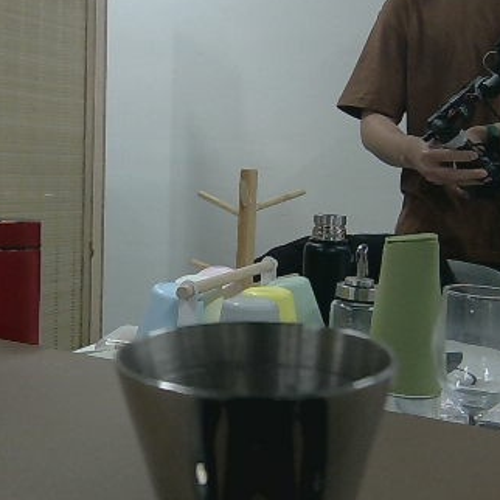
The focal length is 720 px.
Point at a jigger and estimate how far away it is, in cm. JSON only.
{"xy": [258, 413], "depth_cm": 14.6}
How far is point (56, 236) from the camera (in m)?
1.898
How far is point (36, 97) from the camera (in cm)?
179.5
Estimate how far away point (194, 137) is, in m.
2.728
